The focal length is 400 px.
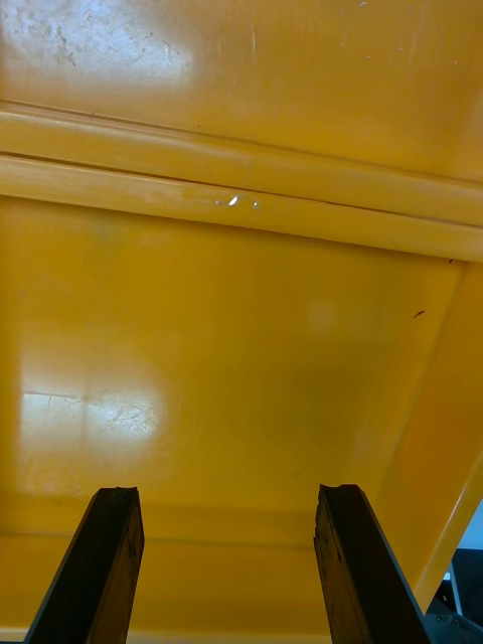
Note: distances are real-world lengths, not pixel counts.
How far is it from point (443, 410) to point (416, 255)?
0.102 meters

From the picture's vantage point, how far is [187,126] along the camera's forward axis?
0.208m

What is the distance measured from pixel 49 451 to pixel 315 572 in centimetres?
23.1

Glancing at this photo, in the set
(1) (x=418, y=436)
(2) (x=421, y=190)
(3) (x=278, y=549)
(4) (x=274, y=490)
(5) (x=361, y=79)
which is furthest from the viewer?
(3) (x=278, y=549)

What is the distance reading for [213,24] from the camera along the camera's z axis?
192mm

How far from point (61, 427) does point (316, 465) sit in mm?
188

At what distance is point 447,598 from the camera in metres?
0.612

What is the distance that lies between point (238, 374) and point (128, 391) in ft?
0.248

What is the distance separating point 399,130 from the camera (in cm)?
21.3

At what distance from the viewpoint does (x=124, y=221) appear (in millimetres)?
225

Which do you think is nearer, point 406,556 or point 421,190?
point 421,190

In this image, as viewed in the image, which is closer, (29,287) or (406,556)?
(29,287)

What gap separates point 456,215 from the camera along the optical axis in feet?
0.547

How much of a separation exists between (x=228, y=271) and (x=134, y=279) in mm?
57

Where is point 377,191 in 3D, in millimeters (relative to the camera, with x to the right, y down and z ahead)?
(60, -50, 163)

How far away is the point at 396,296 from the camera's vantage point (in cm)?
25.1

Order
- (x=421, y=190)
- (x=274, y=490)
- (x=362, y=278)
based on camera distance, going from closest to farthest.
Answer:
(x=421, y=190) → (x=362, y=278) → (x=274, y=490)

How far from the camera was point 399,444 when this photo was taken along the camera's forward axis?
29.4 centimetres

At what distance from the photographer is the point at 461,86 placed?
20.7 cm

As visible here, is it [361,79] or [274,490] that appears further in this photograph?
[274,490]

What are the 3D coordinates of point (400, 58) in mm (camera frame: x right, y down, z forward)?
(87, -130, 201)

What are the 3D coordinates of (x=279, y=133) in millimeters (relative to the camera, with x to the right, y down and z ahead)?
(25, -96, 211)

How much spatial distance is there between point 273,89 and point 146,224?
9.9 cm
